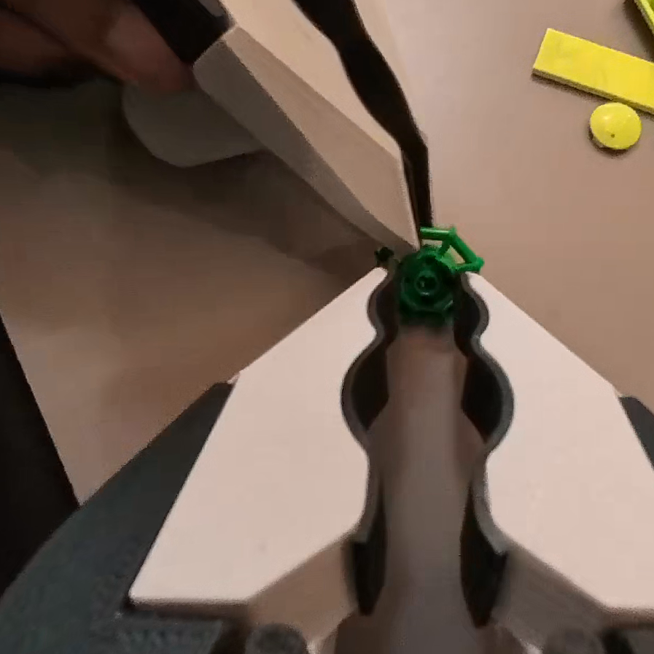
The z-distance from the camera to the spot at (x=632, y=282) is 15.8 cm.
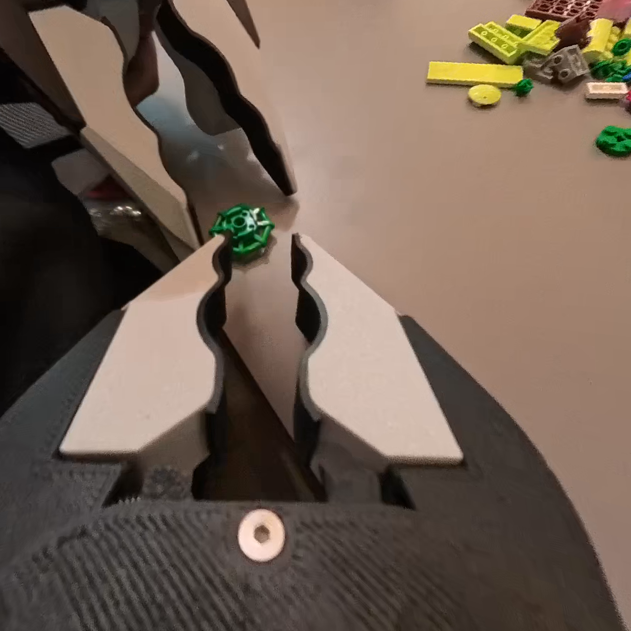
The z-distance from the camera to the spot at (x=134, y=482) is 6.3 cm.
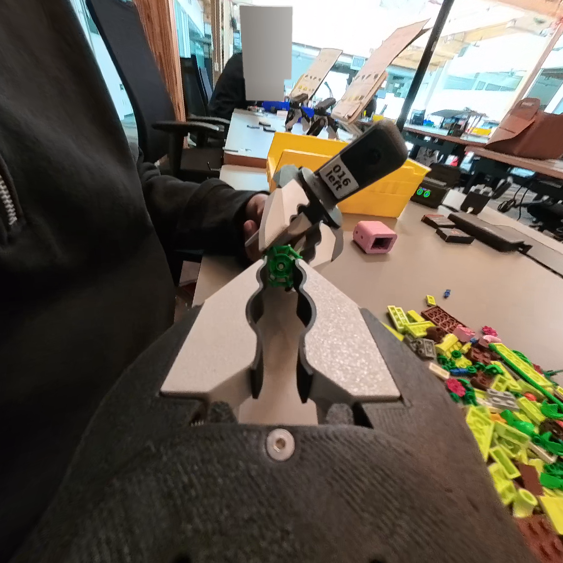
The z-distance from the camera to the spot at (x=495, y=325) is 27.9 cm.
